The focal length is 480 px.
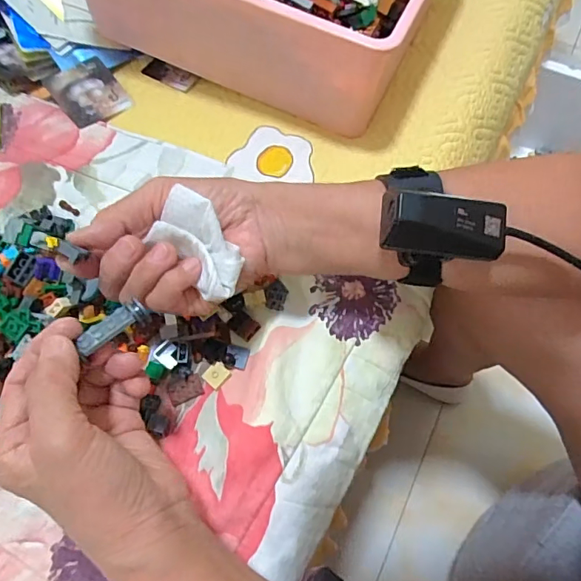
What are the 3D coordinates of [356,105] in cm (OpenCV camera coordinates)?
(5.7, -15.8, 42.0)

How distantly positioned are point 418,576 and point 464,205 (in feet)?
2.12

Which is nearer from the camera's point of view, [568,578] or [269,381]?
[269,381]

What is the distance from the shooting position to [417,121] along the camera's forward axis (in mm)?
455

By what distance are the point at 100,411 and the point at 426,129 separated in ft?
1.19

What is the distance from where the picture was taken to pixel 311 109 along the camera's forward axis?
0.45m

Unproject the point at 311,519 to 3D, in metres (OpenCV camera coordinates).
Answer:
(0.014, 0.153, 0.310)

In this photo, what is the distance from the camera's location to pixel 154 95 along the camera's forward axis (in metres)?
0.48

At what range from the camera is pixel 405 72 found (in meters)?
0.50

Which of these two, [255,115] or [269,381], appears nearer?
[269,381]

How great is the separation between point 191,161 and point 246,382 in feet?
0.67

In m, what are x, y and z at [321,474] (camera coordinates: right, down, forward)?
(0.021, 0.126, 0.320)

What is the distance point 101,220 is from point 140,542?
0.18m

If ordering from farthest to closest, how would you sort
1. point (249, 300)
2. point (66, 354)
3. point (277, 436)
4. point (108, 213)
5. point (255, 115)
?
point (255, 115)
point (249, 300)
point (277, 436)
point (108, 213)
point (66, 354)

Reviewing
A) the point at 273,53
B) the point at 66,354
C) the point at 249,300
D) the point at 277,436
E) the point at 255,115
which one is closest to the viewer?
the point at 66,354

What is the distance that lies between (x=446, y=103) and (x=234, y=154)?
209 mm

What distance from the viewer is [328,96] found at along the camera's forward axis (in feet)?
1.39

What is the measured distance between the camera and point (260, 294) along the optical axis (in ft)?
1.21

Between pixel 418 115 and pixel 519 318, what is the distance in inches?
8.41

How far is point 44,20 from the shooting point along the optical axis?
0.48 meters

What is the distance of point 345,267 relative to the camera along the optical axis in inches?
12.28

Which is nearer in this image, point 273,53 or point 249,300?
point 249,300

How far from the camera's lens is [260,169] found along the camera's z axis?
0.43 meters
